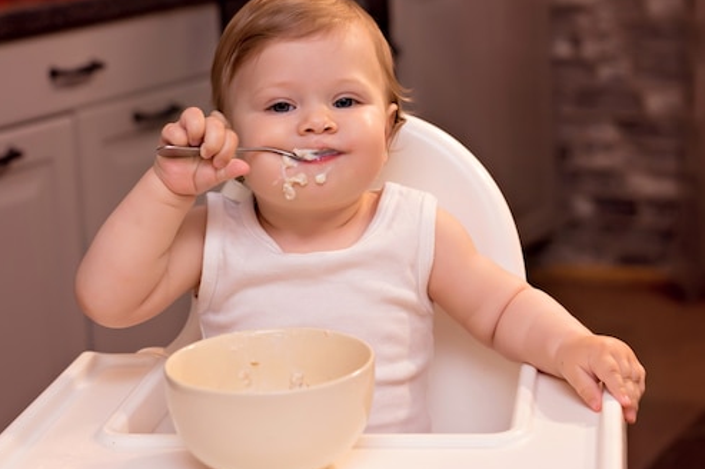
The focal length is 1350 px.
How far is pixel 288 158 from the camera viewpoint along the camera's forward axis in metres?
1.20

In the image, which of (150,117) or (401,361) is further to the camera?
(150,117)

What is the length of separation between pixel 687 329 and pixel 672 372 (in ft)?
1.08

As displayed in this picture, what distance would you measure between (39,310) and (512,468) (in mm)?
1490

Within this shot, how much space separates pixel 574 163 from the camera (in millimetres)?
4025

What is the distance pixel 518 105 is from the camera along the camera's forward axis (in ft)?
12.5

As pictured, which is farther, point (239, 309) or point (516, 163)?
point (516, 163)

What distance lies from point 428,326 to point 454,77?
217 cm

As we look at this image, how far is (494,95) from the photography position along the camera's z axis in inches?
145

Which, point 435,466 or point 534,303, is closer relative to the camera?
point 435,466

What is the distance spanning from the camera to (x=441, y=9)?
3358 mm

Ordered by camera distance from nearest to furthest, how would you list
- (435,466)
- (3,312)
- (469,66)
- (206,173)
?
(435,466) < (206,173) < (3,312) < (469,66)

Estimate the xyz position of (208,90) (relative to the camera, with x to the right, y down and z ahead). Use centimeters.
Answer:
(-29, -29, 273)

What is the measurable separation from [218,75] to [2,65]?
0.98m

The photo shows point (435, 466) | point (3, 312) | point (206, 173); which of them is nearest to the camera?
point (435, 466)

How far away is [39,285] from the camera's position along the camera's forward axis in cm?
230

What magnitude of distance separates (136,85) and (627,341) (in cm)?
155

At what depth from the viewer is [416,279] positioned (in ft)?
4.41

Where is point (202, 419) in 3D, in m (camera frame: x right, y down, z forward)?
(-0.10, 0.12, 0.91)

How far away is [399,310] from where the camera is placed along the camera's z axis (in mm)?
1345

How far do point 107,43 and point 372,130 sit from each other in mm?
1266

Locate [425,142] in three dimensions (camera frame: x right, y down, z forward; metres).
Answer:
(0.08, -0.10, 1.43)

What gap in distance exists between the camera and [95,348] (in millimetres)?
2439
